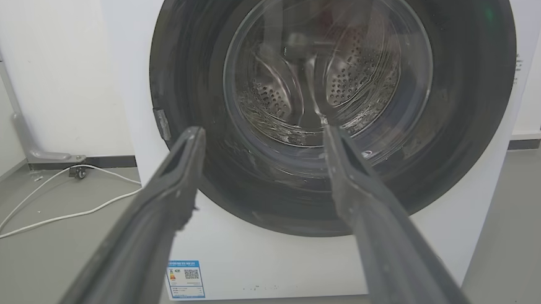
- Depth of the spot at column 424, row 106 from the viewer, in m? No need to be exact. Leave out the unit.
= 0.46
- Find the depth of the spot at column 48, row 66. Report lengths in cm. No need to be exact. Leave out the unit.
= 101
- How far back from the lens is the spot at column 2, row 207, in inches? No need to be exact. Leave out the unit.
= 40
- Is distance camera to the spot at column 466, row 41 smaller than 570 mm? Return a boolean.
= true
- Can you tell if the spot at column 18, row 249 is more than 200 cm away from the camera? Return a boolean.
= false
